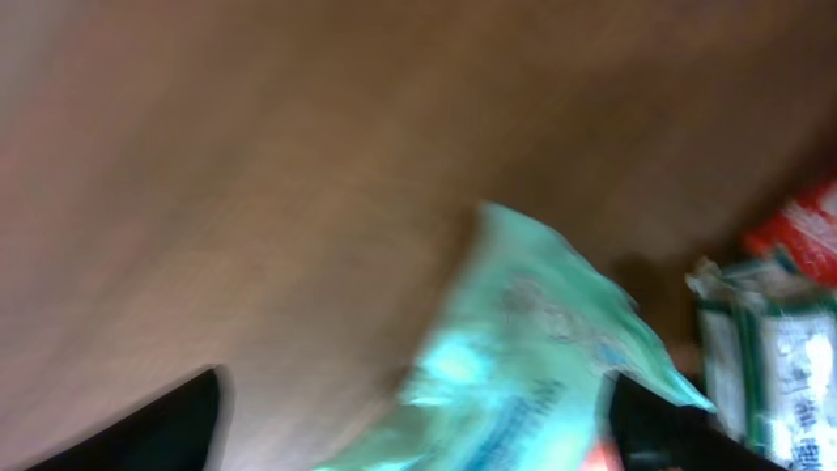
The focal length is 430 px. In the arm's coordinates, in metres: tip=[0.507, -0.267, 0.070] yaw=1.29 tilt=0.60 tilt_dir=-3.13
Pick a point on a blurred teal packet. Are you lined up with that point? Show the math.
Blurred teal packet: pixel (536, 342)
Spot straight below the gripper: (452, 348)
Gap right in the image ≈ 0.032 m
Gap up in the image ≈ 0.003 m
Image right, in the arm's axes = (cos(yaw), sin(yaw)) = (cos(1.29), sin(1.29)) = (0.277, 0.961)
Image up, in the arm's axes = (-sin(yaw), cos(yaw)) = (-0.961, 0.277)
Move = gap right × image right + gap up × image up = 0.032 × (0.277, 0.961) + 0.003 × (-0.961, 0.277) = (0.006, 0.032) m
Goal = tip + move = (0.507, -0.267) + (0.006, 0.032) = (0.513, -0.235) m
Length of the move = √(0.006² + 0.032²) = 0.033 m
Lined up (within 0.02 m)? 0.033 ≥ 0.02, so no
